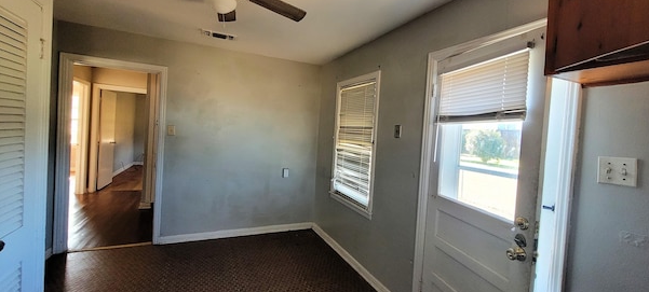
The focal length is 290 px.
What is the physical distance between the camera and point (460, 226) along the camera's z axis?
173cm

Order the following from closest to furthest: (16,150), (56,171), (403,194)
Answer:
(16,150), (403,194), (56,171)

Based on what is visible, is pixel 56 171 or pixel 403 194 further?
pixel 56 171

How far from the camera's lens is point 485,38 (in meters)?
1.59

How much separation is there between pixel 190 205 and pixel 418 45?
289cm

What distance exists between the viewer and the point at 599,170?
1158 millimetres

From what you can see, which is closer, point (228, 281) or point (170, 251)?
point (228, 281)

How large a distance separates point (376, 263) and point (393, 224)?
47 cm

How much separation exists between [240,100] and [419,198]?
2.35 m

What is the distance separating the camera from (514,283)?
1.37 metres

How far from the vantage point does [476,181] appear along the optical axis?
5.47 feet

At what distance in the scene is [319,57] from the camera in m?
3.43

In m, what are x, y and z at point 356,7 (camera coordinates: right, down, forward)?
(0.23, -0.98, 2.01)

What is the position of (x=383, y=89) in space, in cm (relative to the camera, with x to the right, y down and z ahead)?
(52, -49, 251)

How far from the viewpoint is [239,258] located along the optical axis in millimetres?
2966

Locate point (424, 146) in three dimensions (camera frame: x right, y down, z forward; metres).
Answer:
(0.70, 0.00, 2.00)

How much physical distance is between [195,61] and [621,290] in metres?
3.61

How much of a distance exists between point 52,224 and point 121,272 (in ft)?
3.02

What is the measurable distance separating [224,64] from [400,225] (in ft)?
8.45

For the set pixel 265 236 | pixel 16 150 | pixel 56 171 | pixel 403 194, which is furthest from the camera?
pixel 265 236

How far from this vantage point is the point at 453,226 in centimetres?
178

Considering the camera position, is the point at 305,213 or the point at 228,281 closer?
the point at 228,281

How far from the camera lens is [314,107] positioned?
381cm
